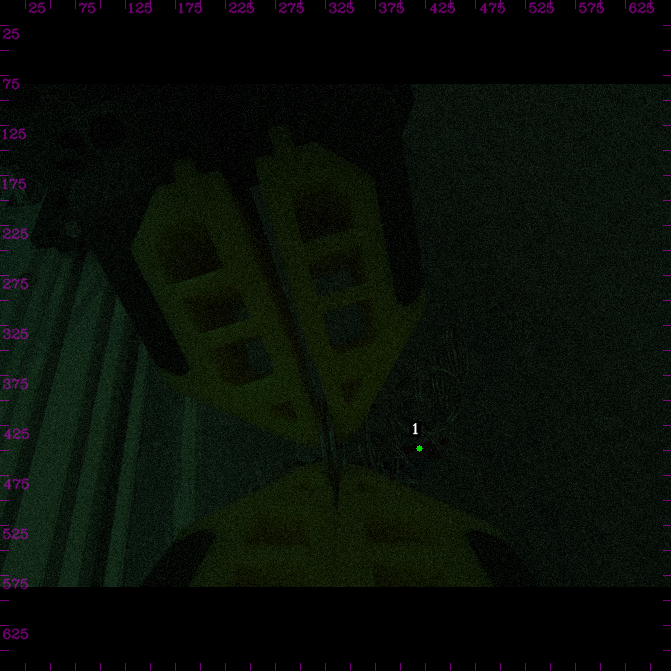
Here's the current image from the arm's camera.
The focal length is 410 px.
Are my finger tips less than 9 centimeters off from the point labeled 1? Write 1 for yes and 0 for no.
0

